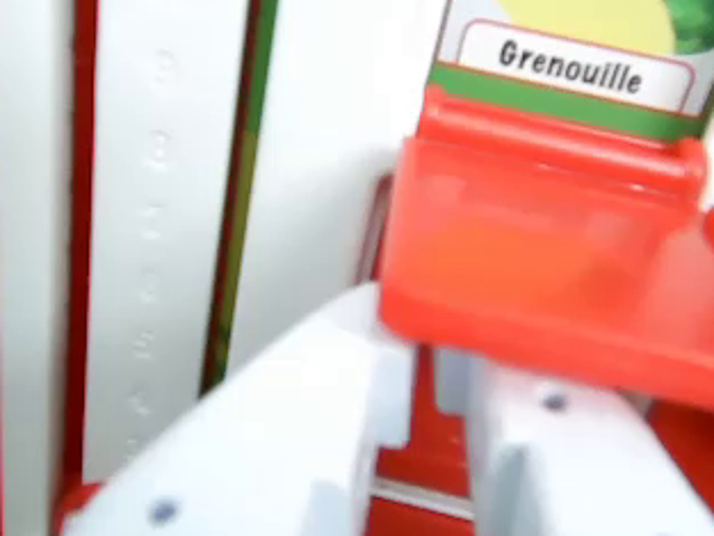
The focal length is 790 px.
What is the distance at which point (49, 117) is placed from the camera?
7.6 cm

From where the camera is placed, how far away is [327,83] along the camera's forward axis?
7.1cm

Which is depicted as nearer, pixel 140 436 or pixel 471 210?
pixel 471 210

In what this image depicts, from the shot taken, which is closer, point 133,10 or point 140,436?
point 133,10

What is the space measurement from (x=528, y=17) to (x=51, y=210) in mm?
52

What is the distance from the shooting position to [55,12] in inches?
2.80

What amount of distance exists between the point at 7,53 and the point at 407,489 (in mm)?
64

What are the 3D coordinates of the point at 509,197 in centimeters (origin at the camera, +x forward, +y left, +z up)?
(6.5, -1.3, 0.6)

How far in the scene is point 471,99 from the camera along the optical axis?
76mm

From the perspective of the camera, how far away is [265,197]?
7.7cm

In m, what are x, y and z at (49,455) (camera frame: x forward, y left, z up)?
(0.099, 0.038, -0.023)

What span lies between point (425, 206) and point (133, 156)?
0.110ft

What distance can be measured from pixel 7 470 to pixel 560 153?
77 millimetres

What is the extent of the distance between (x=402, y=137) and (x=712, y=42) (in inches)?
1.14

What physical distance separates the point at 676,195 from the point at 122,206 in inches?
2.12

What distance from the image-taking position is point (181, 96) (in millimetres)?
74

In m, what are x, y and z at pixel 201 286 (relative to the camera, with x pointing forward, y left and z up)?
(0.085, 0.017, -0.002)

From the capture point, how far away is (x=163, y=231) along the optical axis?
82 mm

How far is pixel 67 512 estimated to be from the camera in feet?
0.343

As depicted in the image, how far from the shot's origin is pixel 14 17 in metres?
0.071

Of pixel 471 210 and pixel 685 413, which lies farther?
pixel 685 413
